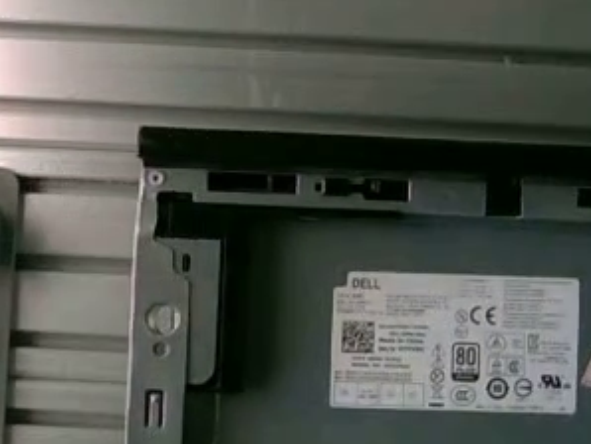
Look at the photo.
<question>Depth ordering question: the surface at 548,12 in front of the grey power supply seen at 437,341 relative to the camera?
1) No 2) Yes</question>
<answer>1</answer>
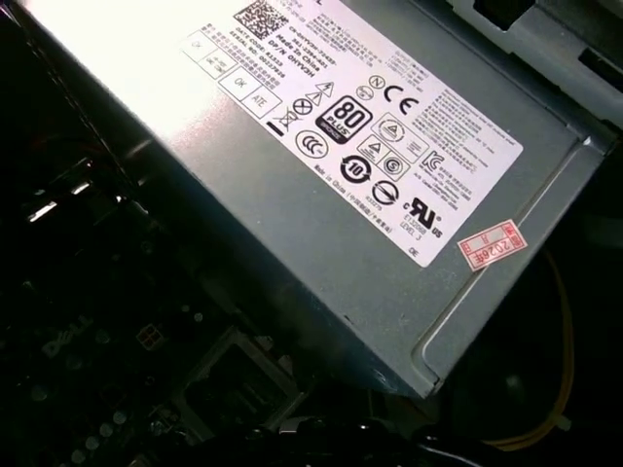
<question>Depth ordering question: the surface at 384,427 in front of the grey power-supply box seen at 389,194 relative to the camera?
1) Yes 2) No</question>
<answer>2</answer>
